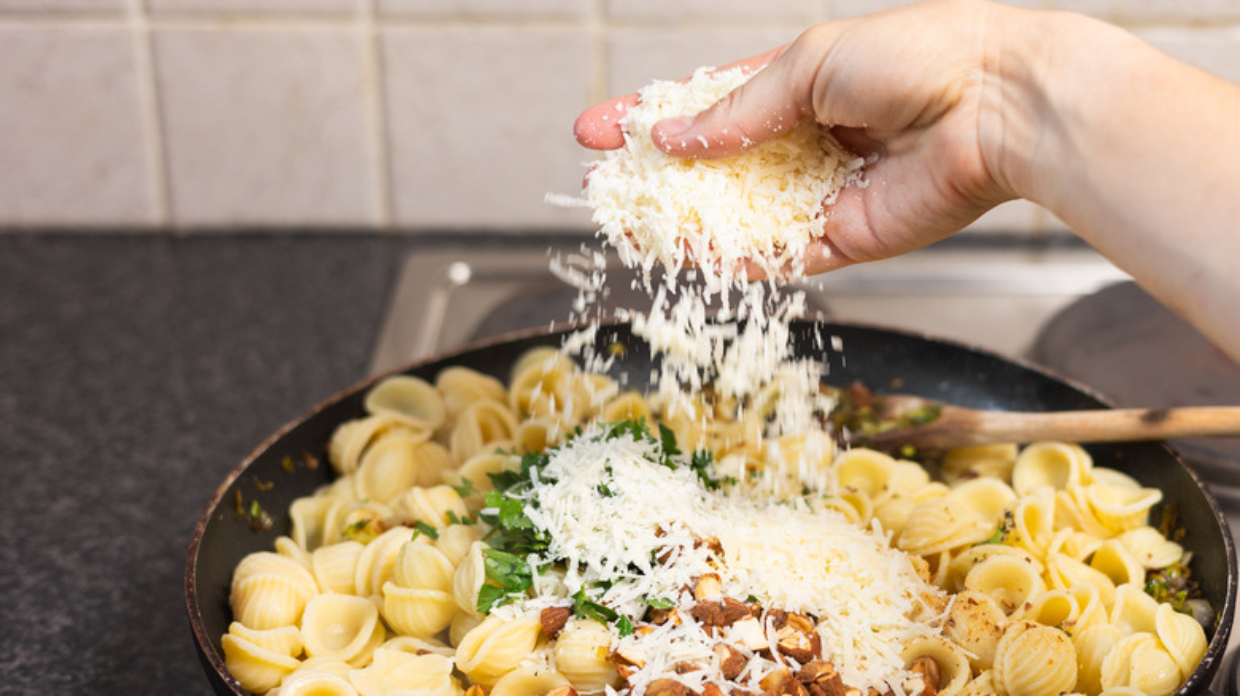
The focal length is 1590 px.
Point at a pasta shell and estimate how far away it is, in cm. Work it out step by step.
Position in the image: (363, 439)
Edge pixels: (328, 455), (410, 421)
Apparent span = √((410 − 328)² + (455 − 421)²) = 89 px
True span ≈ 2.6 cm
Distance = focal length × true span / apparent span = 1590 × 2.6 / 89 = 46.4 cm
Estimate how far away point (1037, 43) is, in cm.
39.1
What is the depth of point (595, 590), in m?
0.41
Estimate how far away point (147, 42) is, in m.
0.62
